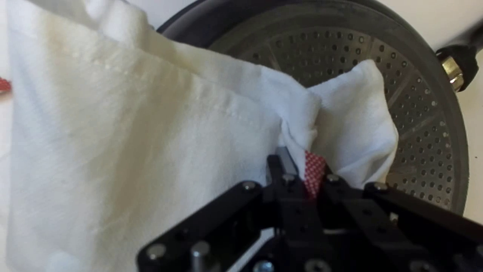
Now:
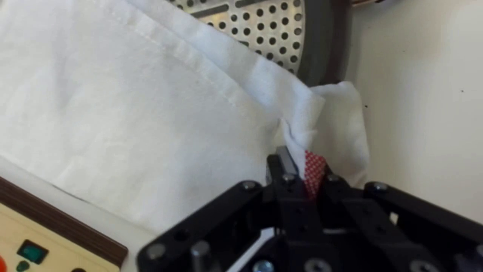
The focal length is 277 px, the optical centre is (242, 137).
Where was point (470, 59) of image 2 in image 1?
out of view
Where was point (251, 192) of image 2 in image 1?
on the gripper
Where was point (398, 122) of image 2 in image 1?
out of view
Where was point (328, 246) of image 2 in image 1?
on the gripper
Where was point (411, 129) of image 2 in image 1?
out of view
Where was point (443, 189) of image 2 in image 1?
out of view
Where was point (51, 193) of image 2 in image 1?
out of view
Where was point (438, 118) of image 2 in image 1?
out of view
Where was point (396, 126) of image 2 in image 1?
out of view
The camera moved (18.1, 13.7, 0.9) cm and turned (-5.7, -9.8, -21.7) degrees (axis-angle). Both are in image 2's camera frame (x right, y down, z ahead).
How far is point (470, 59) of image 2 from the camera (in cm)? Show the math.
In image 1: out of view, so can't triangulate
Estimated depth ≈ 27.3 cm
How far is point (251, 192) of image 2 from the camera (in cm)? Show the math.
In image 1: it moves with the camera, so can't triangulate
Estimated depth ≈ 11.6 cm
